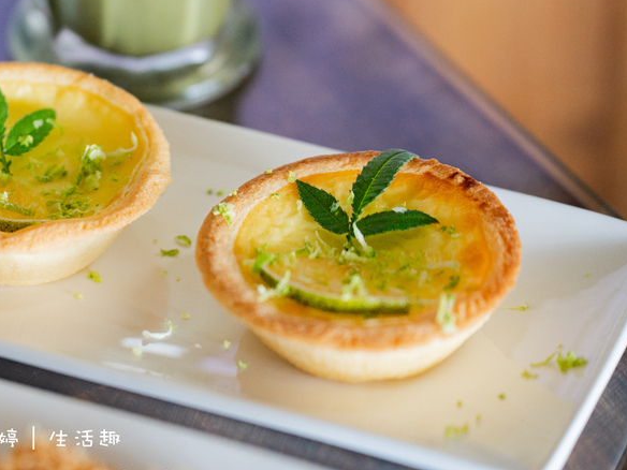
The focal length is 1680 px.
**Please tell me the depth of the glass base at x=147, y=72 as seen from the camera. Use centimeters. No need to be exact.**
The glass base at x=147, y=72 sits about 53 centimeters away.

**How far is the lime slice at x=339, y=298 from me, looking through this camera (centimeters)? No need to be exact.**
Depth: 40 centimeters.

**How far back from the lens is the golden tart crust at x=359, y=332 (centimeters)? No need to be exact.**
Looks like 39 centimeters.

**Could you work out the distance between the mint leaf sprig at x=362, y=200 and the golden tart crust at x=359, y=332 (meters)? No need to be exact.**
About 0.04 meters.

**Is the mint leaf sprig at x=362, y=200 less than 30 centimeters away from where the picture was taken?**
Nope

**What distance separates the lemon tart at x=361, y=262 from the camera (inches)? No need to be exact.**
I'd estimate 17 inches.

